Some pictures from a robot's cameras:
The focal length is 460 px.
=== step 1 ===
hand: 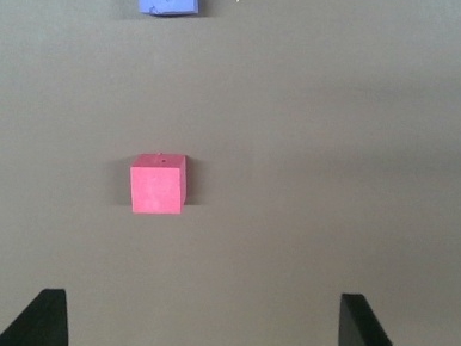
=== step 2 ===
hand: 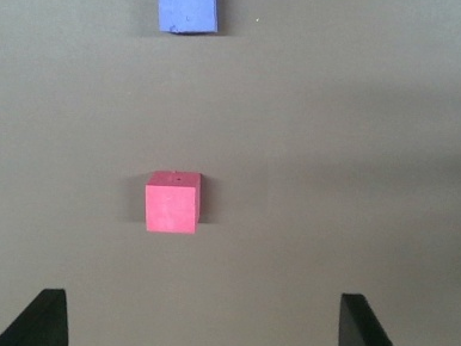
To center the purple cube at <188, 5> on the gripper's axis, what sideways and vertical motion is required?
Left 3.9 centimeters; up 18.3 centimeters
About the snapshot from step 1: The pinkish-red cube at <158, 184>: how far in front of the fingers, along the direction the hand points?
~39.2 centimeters
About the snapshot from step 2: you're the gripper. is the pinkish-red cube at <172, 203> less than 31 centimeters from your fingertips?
No
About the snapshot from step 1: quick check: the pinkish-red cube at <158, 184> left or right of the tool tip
Left
